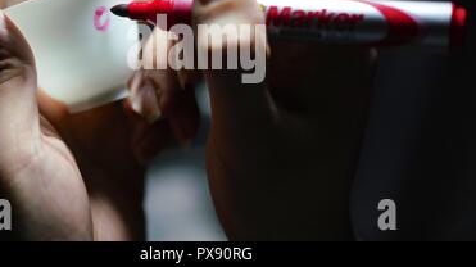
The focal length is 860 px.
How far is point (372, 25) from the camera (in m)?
0.31
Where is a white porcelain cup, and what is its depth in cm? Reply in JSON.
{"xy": [81, 41], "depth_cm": 34.3}
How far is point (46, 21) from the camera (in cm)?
33.3
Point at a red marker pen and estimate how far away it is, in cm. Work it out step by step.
Pixel: (332, 19)
Endpoints: (114, 7), (463, 27)
Span in the image = sqrt((463 - 114)^2 + (27 - 7)^2) = 350 px
Physical span ≈ 12.7 cm
Distance from the camera = focal length * physical span / span in the image = 860 * 12.7 / 350 = 31.2 cm
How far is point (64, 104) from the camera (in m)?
0.37
